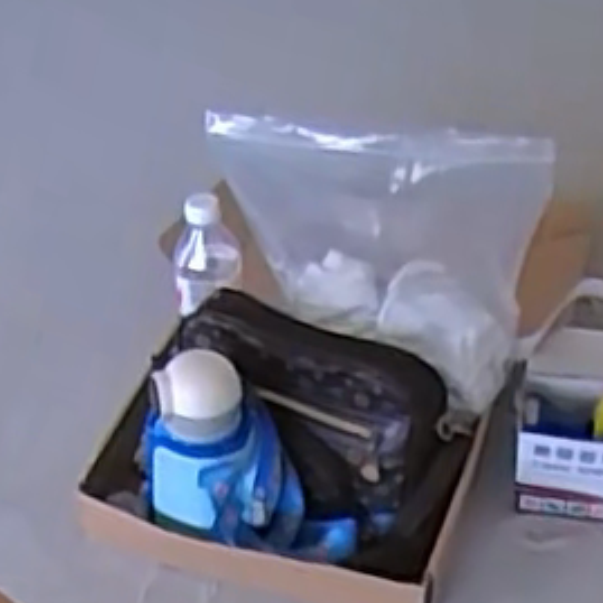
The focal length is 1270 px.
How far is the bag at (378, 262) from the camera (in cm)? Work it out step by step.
Edge pixels: (212, 156), (555, 156)
Physical span ~ 30.5 cm
Apparent span = 555 - 212 = 343 px
Depth = focal length * physical span / apparent span = 1270 * 30.5 / 343 = 112.9 cm
